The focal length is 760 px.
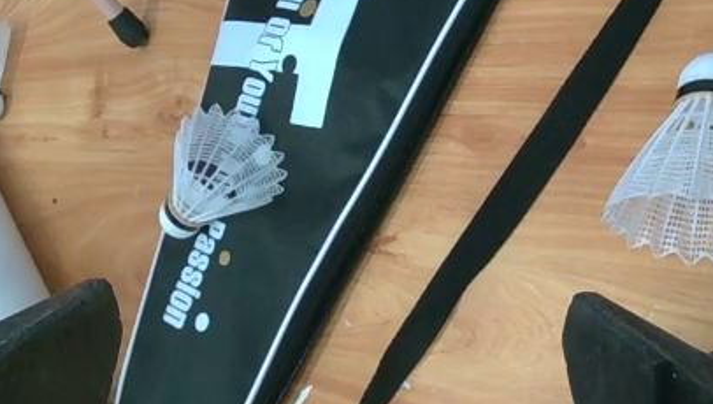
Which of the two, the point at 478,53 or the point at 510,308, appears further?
the point at 478,53

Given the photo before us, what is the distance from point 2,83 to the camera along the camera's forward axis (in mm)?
645

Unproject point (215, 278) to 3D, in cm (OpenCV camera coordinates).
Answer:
(-8.1, 4.4, 43.4)

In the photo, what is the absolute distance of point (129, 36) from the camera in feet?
1.723

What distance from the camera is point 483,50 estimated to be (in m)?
0.373

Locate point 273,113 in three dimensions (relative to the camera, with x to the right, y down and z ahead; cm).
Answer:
(-4.7, -5.0, 42.7)

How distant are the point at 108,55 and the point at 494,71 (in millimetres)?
321

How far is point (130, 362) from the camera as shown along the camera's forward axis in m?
0.455

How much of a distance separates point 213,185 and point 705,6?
0.802ft

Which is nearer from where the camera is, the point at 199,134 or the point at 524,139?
the point at 524,139

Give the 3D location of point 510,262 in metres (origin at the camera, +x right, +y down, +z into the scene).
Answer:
(0.071, 0.028, 0.345)

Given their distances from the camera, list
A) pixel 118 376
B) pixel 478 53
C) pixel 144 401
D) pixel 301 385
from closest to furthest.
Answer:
pixel 478 53
pixel 301 385
pixel 144 401
pixel 118 376

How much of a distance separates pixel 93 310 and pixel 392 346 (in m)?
0.247

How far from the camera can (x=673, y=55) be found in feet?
1.042

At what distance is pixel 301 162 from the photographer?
0.407 m

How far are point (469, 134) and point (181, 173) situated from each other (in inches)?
5.78

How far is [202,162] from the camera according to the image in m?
0.390

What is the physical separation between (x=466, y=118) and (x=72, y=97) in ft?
1.126

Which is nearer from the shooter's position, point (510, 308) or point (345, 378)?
point (510, 308)

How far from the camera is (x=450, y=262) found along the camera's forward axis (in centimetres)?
35.9

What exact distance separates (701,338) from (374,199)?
162 mm

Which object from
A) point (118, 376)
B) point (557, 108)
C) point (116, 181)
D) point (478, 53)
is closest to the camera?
point (557, 108)

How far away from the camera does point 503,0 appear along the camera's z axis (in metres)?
0.372
